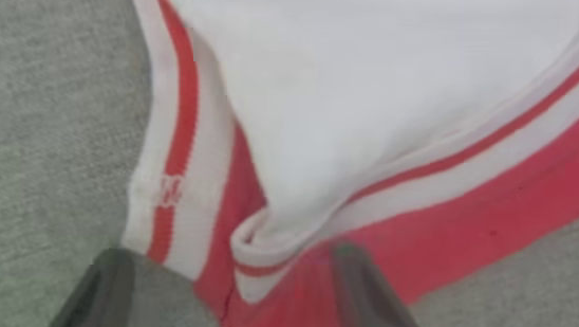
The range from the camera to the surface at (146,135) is 11.0 centimeters.
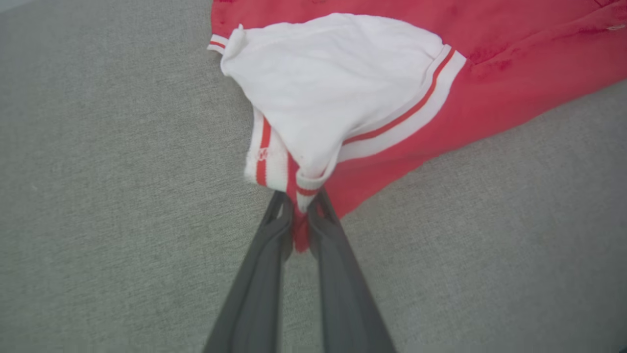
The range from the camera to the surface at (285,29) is 17.9 centimeters.
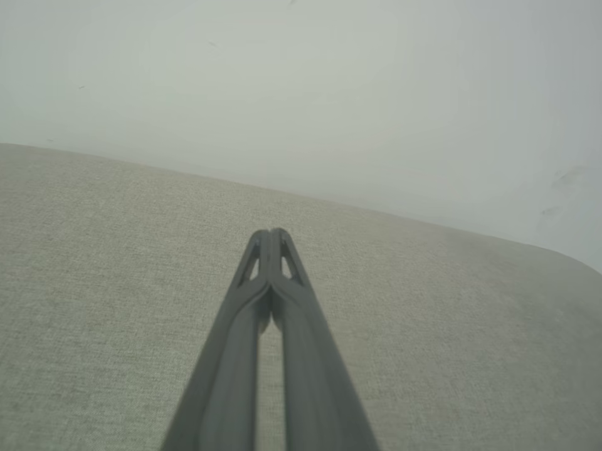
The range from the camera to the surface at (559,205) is 77.6 centimeters.
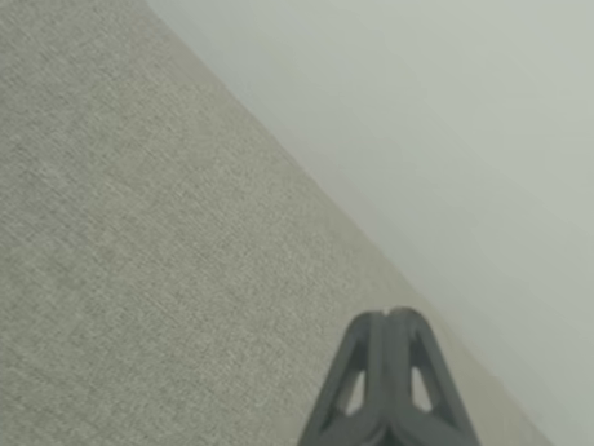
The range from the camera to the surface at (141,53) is 34.6 centimeters.
